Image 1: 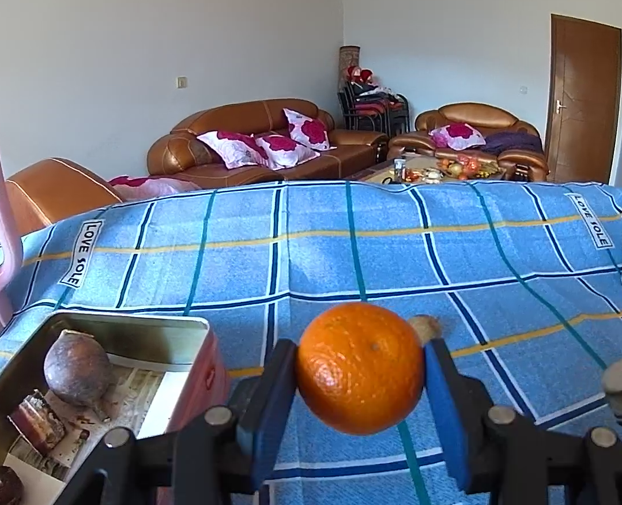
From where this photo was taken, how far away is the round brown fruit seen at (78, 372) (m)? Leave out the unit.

0.177

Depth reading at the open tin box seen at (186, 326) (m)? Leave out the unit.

0.211

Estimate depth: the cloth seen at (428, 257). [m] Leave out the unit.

0.335

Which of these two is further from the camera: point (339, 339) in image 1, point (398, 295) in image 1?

point (398, 295) in image 1

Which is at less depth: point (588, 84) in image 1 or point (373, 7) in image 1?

point (588, 84) in image 1

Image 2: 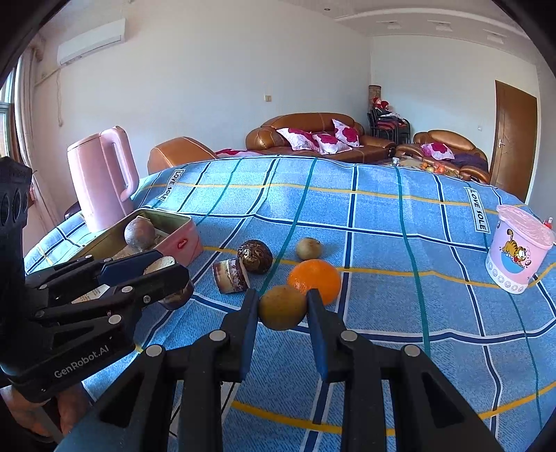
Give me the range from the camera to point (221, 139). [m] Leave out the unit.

2.257

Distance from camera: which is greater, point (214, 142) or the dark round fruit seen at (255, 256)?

point (214, 142)

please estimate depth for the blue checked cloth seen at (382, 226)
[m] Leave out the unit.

0.278

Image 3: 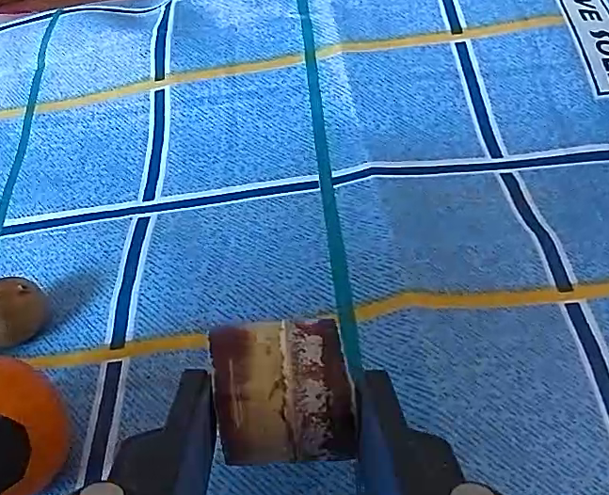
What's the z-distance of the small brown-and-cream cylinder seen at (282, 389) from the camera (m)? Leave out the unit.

0.107

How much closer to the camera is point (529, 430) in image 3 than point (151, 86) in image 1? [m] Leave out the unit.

2.058

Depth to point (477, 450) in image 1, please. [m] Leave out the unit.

0.063

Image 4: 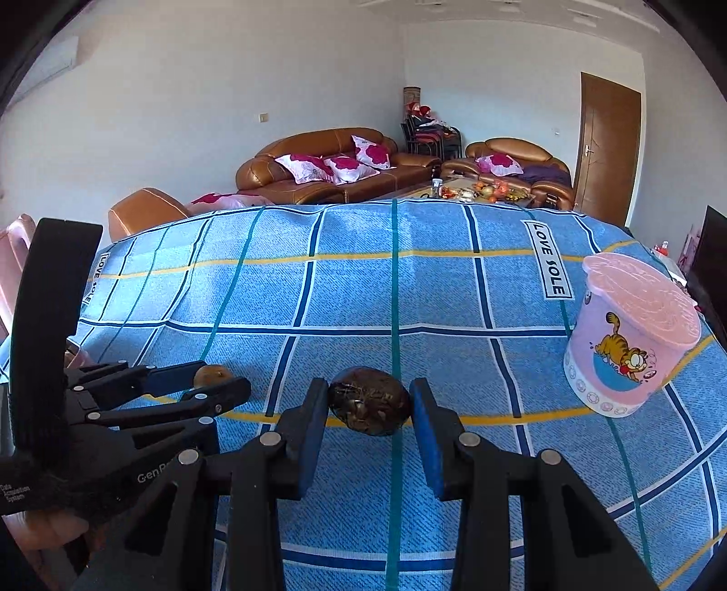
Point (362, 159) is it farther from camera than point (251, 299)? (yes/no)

yes

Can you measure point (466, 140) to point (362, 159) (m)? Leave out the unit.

1.839

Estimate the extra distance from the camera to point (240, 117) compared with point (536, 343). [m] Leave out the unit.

1.670

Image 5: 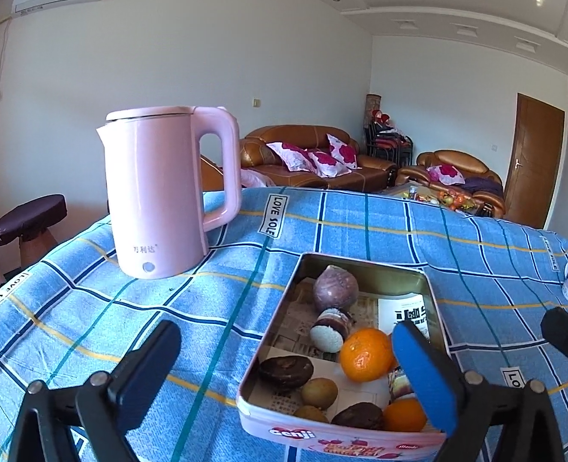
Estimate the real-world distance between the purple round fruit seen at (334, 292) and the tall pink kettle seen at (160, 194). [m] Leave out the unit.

0.229

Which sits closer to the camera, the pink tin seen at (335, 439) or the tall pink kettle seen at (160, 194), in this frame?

pink tin

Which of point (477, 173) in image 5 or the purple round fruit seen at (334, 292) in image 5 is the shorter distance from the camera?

purple round fruit seen at (334, 292) in image 5

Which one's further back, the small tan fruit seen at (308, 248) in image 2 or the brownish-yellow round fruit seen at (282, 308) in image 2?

small tan fruit

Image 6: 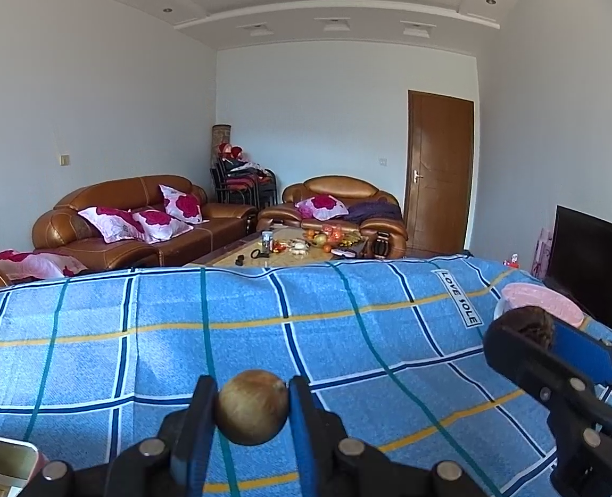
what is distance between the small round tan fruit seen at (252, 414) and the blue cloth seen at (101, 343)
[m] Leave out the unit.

0.229

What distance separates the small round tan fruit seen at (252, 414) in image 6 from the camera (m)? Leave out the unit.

0.094

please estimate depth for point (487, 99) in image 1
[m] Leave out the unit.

3.425

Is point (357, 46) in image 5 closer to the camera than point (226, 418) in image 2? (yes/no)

no

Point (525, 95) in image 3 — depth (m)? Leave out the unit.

0.259

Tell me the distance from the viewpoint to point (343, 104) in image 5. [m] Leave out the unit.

3.614

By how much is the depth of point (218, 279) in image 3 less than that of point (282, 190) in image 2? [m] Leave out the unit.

0.142

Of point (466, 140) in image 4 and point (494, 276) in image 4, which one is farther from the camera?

point (466, 140) in image 4

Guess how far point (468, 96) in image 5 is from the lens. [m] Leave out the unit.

2.941

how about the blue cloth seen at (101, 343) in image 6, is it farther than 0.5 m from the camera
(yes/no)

no

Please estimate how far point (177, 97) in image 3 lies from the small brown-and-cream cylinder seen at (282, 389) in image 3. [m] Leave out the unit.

0.213

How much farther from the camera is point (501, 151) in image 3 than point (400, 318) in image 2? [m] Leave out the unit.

0.090

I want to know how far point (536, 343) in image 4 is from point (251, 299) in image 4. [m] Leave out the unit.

0.252

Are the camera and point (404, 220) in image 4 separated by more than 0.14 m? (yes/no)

yes

